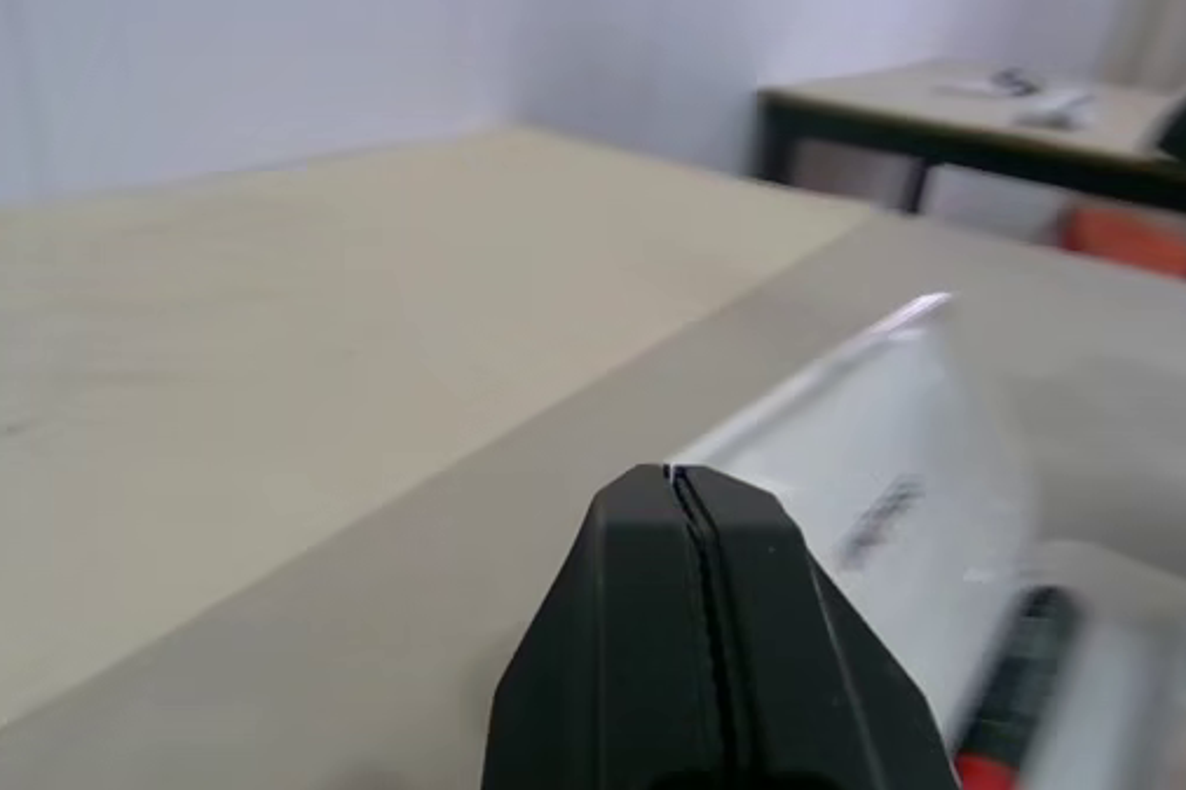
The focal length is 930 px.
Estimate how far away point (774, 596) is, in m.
0.068
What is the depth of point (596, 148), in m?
0.881
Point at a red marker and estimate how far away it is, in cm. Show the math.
Location: (1020, 690)
Opposite edges: (981, 701), (1040, 724)
Size in the image = √((1040 − 981)² + (724 − 701)²) = 63 px
Actual size ≈ 1.6 cm
Depth = focal length × actual size / size in the image = 930 × 1.6 / 63 = 23.6 cm
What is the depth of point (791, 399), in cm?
18.5
